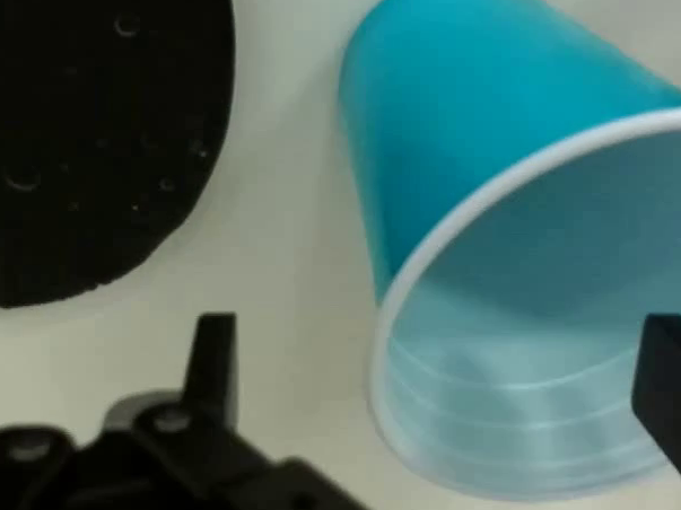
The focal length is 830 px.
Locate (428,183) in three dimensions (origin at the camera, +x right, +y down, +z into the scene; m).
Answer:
(0.015, -0.012, 0.142)

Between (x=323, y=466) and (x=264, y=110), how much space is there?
168 mm

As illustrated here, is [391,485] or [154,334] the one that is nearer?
[154,334]

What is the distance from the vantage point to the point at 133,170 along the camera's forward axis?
229mm

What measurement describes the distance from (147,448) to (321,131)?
0.15 metres

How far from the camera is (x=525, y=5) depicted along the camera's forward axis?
0.20 m

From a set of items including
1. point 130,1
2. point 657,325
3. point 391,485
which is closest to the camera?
point 657,325

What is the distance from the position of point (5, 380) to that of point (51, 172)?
0.308ft

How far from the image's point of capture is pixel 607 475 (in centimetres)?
17.7

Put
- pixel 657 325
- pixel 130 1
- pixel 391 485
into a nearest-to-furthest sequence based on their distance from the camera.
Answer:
pixel 657 325 < pixel 130 1 < pixel 391 485

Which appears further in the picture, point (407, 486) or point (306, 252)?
point (407, 486)

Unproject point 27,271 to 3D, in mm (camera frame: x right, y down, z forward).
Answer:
(-94, 5, 244)

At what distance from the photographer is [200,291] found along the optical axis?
0.894 feet

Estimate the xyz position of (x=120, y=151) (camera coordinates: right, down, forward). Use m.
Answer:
(-0.061, -0.029, 0.225)

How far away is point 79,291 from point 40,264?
0.052ft

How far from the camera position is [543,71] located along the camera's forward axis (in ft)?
0.50

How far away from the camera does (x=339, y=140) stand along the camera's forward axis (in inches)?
9.74

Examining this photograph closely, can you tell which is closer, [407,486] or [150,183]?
[150,183]

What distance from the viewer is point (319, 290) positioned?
282 millimetres

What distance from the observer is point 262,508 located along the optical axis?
0.298 feet

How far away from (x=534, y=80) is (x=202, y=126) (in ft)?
0.34

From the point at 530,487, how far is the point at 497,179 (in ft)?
0.25

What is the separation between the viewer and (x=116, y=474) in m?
0.11
